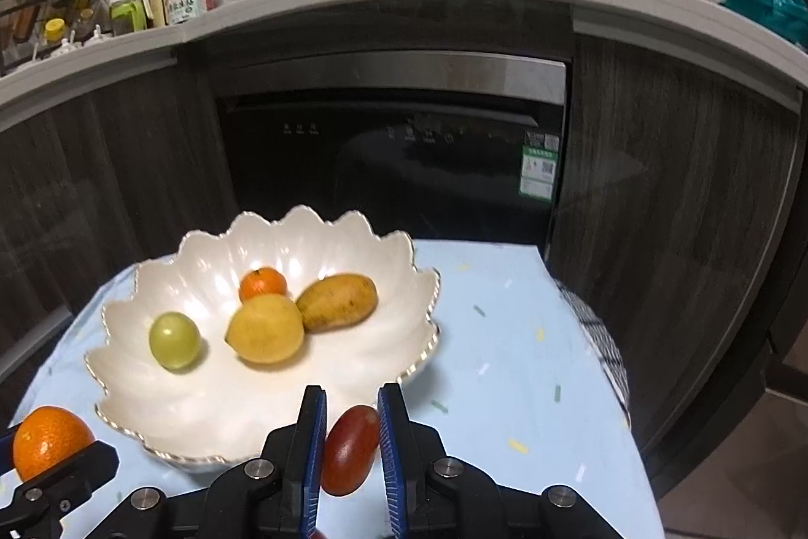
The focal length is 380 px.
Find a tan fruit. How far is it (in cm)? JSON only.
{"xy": [336, 301], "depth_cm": 31.8}
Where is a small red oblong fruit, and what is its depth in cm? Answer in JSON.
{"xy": [350, 445], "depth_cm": 10.8}
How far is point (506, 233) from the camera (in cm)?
48.1
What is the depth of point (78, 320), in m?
0.36
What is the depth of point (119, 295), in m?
0.41
